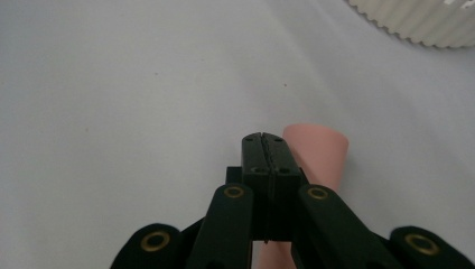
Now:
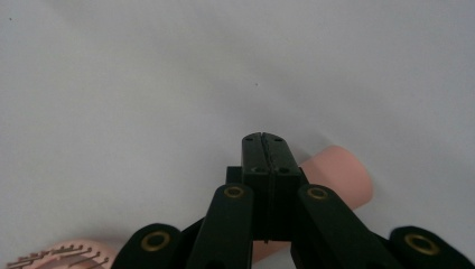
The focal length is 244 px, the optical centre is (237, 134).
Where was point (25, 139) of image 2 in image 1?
hidden
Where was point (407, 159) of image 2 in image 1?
out of view
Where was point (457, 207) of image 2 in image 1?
out of view
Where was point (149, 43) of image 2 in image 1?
[434, 155]
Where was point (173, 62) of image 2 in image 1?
[464, 189]
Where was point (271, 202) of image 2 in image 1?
moved
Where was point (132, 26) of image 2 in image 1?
[415, 128]
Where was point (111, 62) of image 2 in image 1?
[389, 167]
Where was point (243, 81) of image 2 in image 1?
out of view
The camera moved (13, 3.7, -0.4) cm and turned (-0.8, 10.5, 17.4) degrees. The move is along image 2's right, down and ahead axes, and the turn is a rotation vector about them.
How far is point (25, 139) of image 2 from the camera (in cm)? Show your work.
Match in image 1: hidden, so can't triangulate
Depth by eye ≈ 12.8 cm
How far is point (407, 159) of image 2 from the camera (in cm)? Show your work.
Match in image 1: out of view, so can't triangulate
Depth by eye ≈ 13.4 cm
